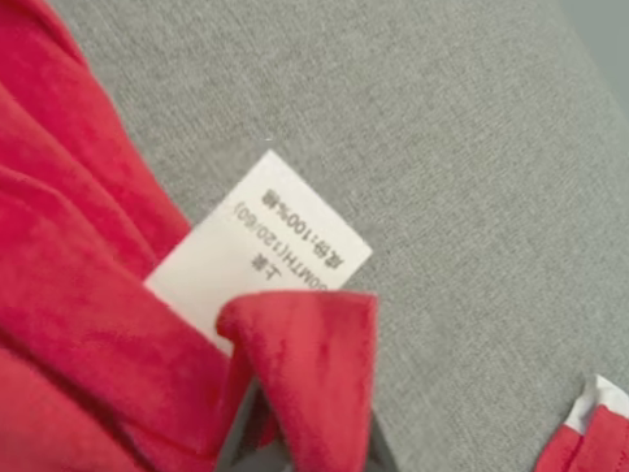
- Out of the spot at pixel <85, 421> and the spot at pixel <612, 25>, which is closer in?
- The spot at pixel <85, 421>, it seems.
- Could you work out the distance between the spot at pixel <350, 369> and the spot at pixel <143, 222>? Roughly is fine.
- About 6 cm.
- If you measured straight from the spot at pixel <612, 25> to the spot at pixel <68, 206> with a ruler, what would you get? Roughly is fine.
- 61 cm
- Not the pixel distance, the real one: how far is the spot at pixel <543, 256> from the spot at pixel <85, 421>? Roughly is fine.
- Roughly 18 cm in a straight line.
- Tell me the distance between the camera and the spot at pixel <282, 204>. Roughly is fine.
- About 11 cm from the camera.
- How far does the spot at pixel <143, 222> lie from the point of view of this shot? Roughly is fine.
- It's about 13 cm away.
- The spot at pixel <543, 256> or the spot at pixel <68, 206>, farther from camera?
- The spot at pixel <543, 256> is further.
- Work out how far the spot at pixel <350, 369> is from the camera's viewpoint. Roughly is fine.
- I'd estimate 8 cm.
